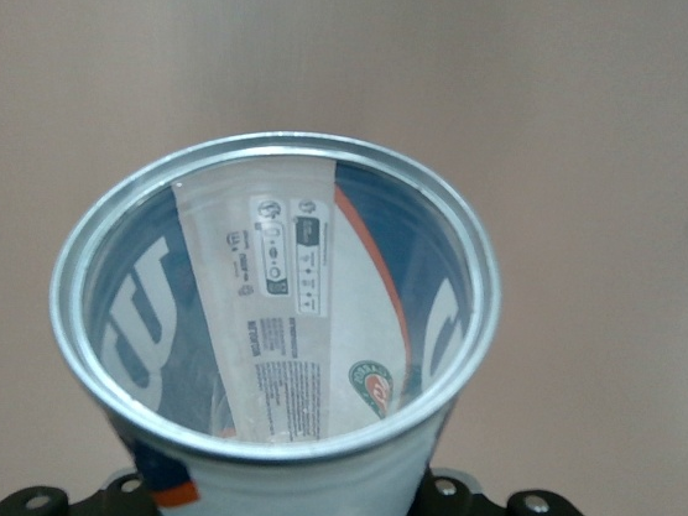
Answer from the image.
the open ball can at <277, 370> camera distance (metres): 0.18
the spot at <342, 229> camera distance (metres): 0.14
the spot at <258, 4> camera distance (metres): 0.28
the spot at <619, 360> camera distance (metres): 0.35
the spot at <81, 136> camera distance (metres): 0.27
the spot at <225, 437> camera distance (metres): 0.17
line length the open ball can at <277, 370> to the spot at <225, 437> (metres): 0.03
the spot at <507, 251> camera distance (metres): 0.33
